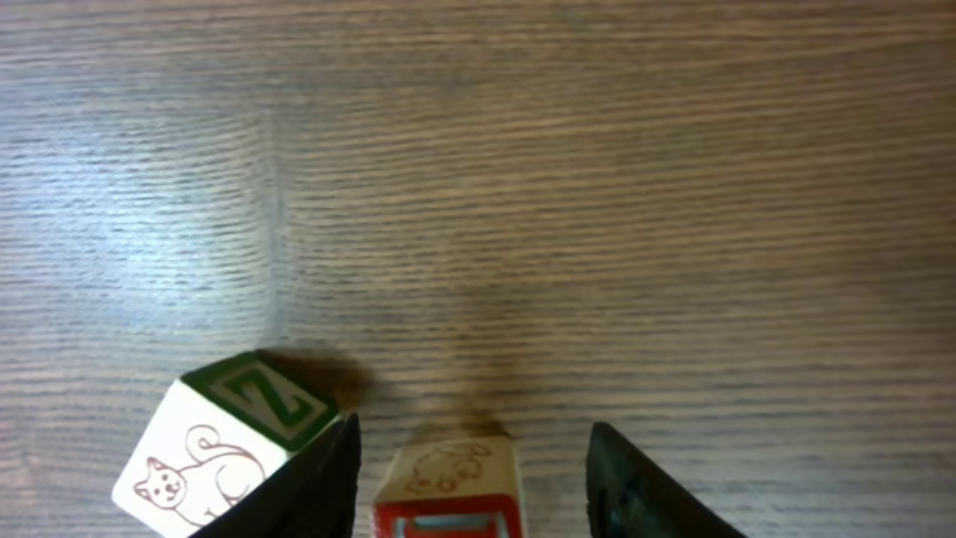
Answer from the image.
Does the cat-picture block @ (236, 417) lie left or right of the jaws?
left
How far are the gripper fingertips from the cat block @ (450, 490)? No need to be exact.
1 centimeter
